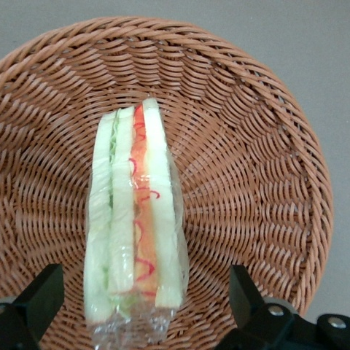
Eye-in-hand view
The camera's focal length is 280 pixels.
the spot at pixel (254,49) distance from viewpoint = 246 millimetres
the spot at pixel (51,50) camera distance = 185 millimetres
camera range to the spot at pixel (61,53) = 191 millimetres
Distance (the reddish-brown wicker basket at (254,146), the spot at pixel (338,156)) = 88 millimetres
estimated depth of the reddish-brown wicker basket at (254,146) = 236 millimetres
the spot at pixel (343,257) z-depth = 274 millimetres
